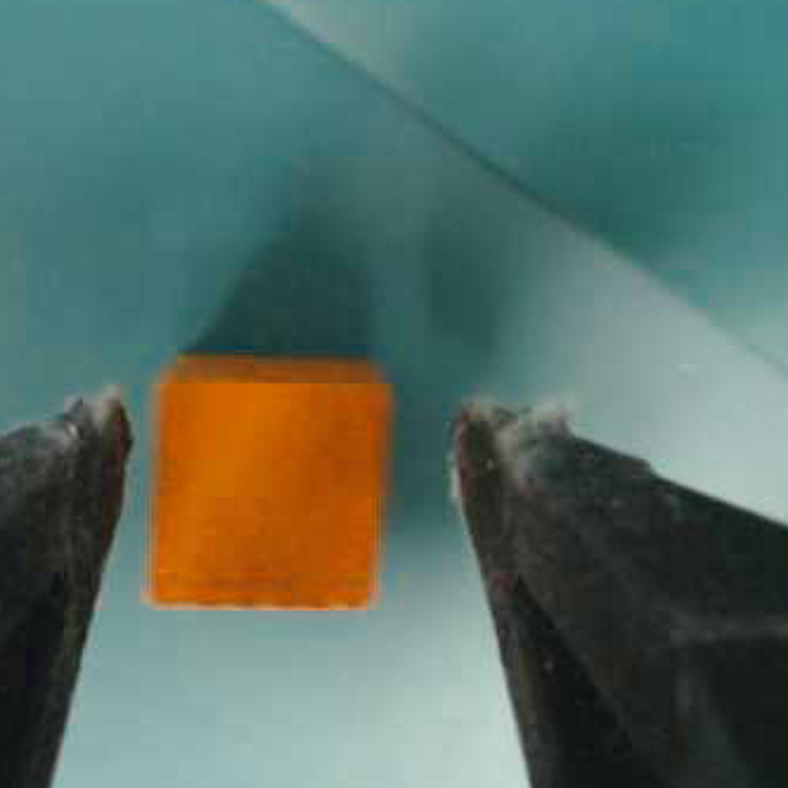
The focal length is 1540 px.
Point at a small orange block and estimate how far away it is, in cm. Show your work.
Location: (273, 441)
Endpoints: (156, 479), (383, 486)
Apparent size = √((383 - 156)² + (486 - 479)²) = 227 px
Actual size ≈ 2.4 cm
Depth = focal length × actual size / apparent size = 1540 × 2.4 / 227 = 16.3 cm
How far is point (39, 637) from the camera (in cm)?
13.1
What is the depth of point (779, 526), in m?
0.113
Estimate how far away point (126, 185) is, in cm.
19.6
